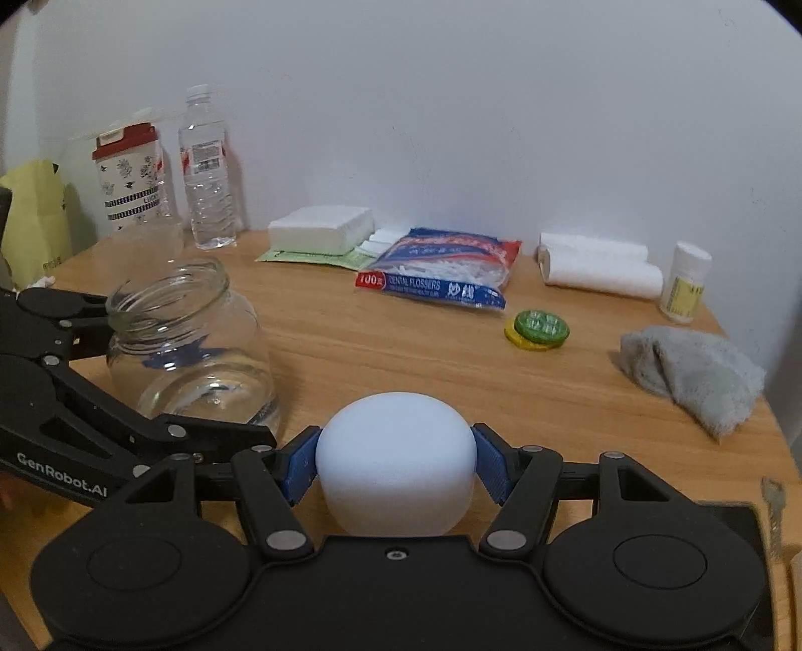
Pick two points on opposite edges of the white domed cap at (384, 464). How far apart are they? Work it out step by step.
Real size: about 5.3 cm
Edges: (316, 464), (475, 464)
Size in pixels = 475 - 316 = 159 px
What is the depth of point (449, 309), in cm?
28.4
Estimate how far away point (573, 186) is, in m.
0.328
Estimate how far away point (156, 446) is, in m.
0.098
